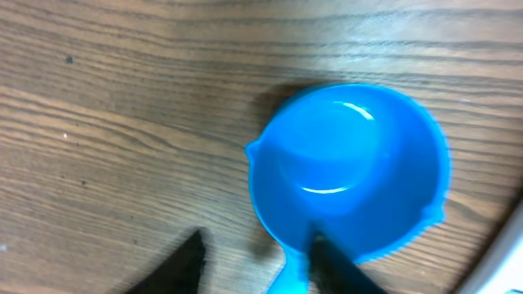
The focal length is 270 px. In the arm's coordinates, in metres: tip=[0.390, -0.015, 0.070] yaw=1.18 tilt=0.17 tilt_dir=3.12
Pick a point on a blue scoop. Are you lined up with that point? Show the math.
Blue scoop: at (347, 154)
Where the gripper would land: (263, 206)
Gap right in the picture ≈ 0.044 m
Gap up in the picture ≈ 0.014 m
Picture right, in the arm's axes = (cos(yaw), sin(yaw)) = (cos(1.18), sin(1.18)) = (0.381, 0.925)
Picture up, in the arm's axes = (-sin(yaw), cos(yaw)) = (-0.925, 0.381)
Move = gap right * picture right + gap up * picture up = 0.044 * (0.381, 0.925) + 0.014 * (-0.925, 0.381) = (0.004, 0.046) m
New position = tip + move = (0.390, -0.015) + (0.004, 0.046) = (0.394, 0.031) m
Distance to move = sqrt(0.004^2 + 0.046^2) = 0.046 m
Lined up (within 0.02 m)? 0.046 >= 0.02, so no
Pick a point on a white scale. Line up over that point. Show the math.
White scale: at (496, 277)
Where the gripper would land: (263, 206)
Gap right in the picture ≈ 0.140 m
Gap up in the picture ≈ -0.060 m
Picture right, in the arm's axes = (cos(yaw), sin(yaw)) = (cos(1.18), sin(1.18)) = (0.381, 0.925)
Picture up, in the arm's axes = (-sin(yaw), cos(yaw)) = (-0.925, 0.381)
Move = gap right * picture right + gap up * picture up = 0.140 * (0.381, 0.925) + (-0.060) * (-0.925, 0.381) = (0.109, 0.107) m
New position = tip + move = (0.390, -0.015) + (0.109, 0.107) = (0.499, 0.092) m
Distance to move = sqrt(0.109^2 + 0.107^2) = 0.153 m
Already lined up (within 0.02 m)? 0.153 >= 0.02, so no
